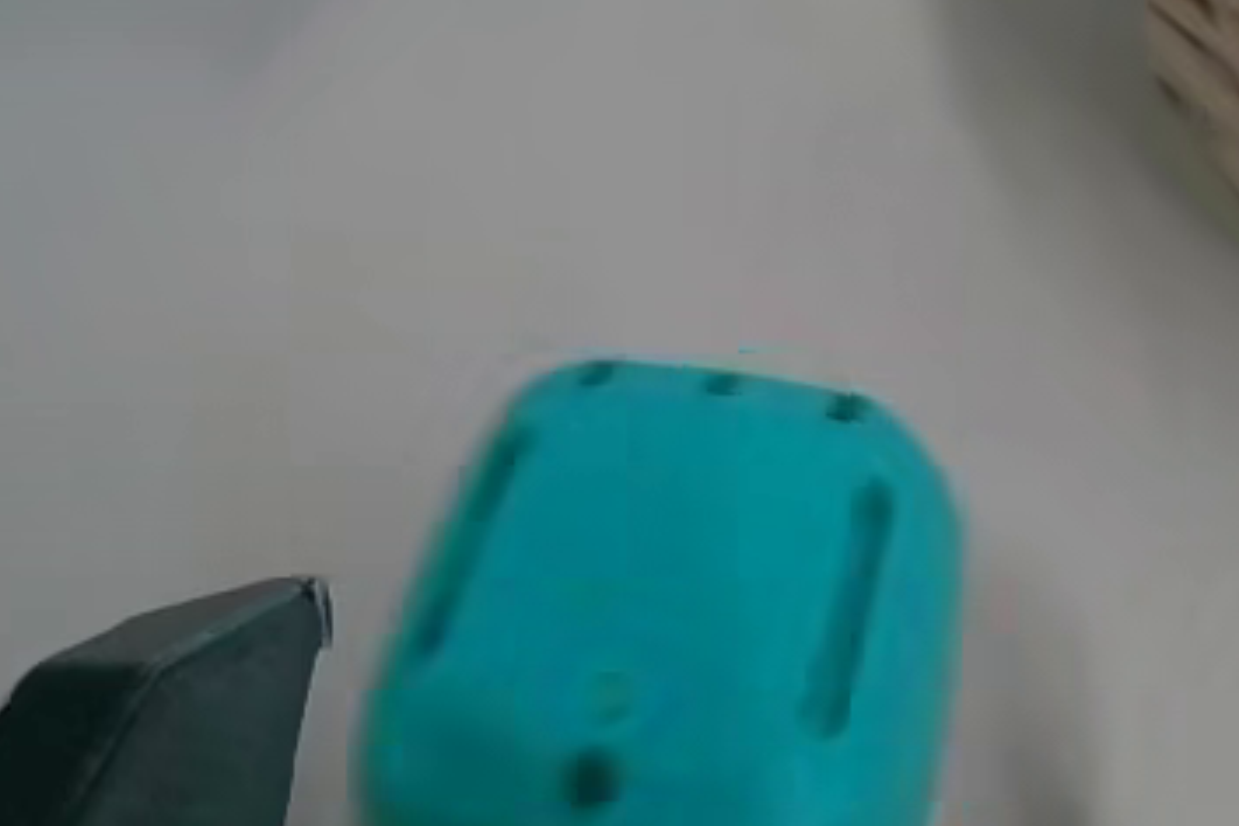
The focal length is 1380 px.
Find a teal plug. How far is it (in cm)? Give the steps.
Position in the image: (670, 701)
Endpoints: (364, 787), (926, 825)
Size in the image = sqrt((926 - 364)^2 + (825 - 787)^2) = 563 px
True size ≈ 4.7 cm
Depth = focal length * true size / size in the image = 1380 * 4.7 / 563 = 11.5 cm
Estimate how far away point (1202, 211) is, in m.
0.19
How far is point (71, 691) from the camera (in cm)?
7.2
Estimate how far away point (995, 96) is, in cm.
21.0
